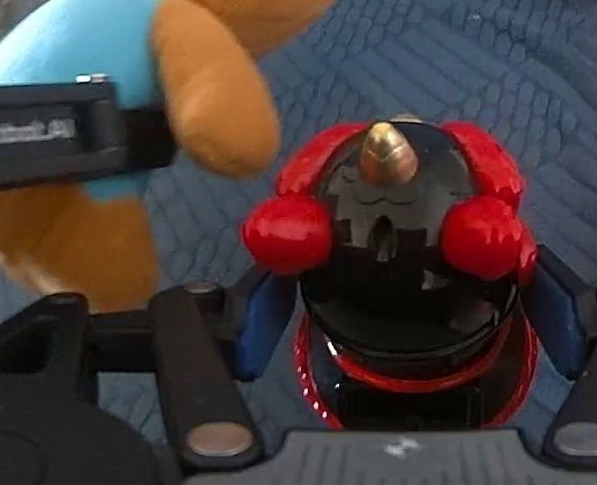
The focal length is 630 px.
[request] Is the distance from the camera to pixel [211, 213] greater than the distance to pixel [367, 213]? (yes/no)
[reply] yes
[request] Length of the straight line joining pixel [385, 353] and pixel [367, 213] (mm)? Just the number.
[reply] 27
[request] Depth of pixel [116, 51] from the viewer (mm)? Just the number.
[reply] 169
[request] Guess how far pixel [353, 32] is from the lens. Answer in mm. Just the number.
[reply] 316
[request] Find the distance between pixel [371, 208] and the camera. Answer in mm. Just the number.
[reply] 113
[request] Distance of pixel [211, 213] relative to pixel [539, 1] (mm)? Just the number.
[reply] 192
